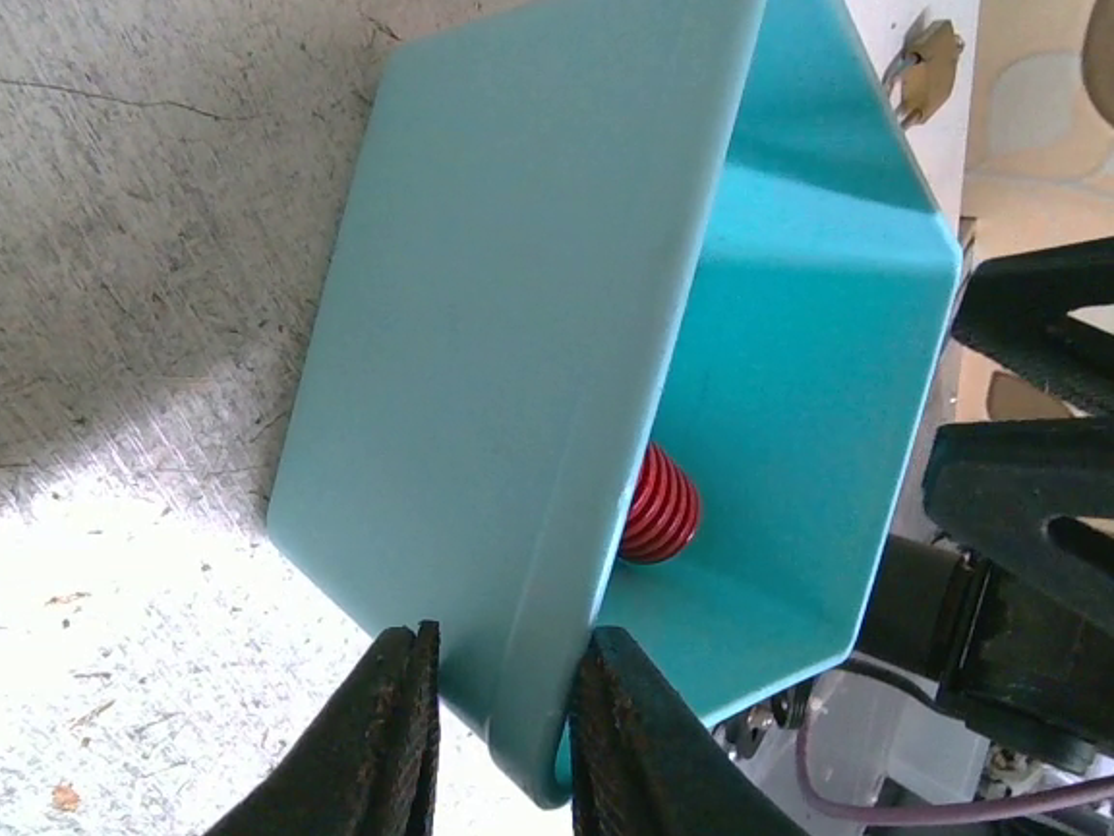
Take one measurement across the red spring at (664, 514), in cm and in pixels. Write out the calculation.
Actual size ~ 2.5 cm
Opposite edges: (651, 561), (678, 466)
Size in pixels = sqrt((678 - 651)**2 + (561 - 466)**2) = 99 px
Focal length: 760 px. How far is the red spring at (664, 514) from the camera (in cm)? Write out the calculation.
Distance = focal length * actual size / size in pixels = 760 * 2.5 / 99 = 19.2 cm
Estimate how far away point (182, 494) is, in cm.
12.3
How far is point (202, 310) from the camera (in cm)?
11.8
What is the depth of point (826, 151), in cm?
13.9
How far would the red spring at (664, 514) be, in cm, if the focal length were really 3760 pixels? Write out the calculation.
Distance = focal length * actual size / size in pixels = 3760 * 2.5 / 99 = 94.9 cm
